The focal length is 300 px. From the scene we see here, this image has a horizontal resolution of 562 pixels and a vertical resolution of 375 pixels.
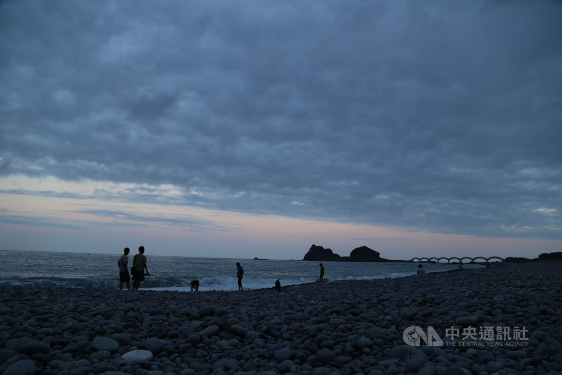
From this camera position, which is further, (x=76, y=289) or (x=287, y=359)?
(x=76, y=289)

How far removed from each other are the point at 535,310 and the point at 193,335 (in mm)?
7017

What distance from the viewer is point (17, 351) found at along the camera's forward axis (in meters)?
4.58

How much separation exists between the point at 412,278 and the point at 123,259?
67.4 feet

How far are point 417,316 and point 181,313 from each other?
5462 mm

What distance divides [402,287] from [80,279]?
23.2m

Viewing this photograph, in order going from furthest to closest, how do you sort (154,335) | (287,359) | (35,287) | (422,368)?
(35,287)
(154,335)
(287,359)
(422,368)

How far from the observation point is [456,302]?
7840 millimetres

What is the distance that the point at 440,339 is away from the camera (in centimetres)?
559

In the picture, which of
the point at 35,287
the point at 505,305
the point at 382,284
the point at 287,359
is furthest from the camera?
the point at 382,284

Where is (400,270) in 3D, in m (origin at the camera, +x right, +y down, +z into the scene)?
(22.59, 15.71, 57.31)

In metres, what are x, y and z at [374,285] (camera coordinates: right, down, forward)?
(5.70, 5.98, 18.64)

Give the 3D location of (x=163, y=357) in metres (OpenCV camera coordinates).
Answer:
(-1.92, 2.78, 4.98)

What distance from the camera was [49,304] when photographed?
780 centimetres

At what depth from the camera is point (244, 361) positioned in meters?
4.84

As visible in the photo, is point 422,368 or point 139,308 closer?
point 422,368

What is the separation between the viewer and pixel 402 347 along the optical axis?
4977 millimetres

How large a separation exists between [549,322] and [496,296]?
2.07 metres

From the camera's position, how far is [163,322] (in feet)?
22.0

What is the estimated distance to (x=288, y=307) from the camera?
9117mm

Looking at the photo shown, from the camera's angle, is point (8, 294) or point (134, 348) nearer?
point (134, 348)

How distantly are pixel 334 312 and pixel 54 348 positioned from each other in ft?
18.3

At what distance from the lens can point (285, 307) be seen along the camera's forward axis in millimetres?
9219
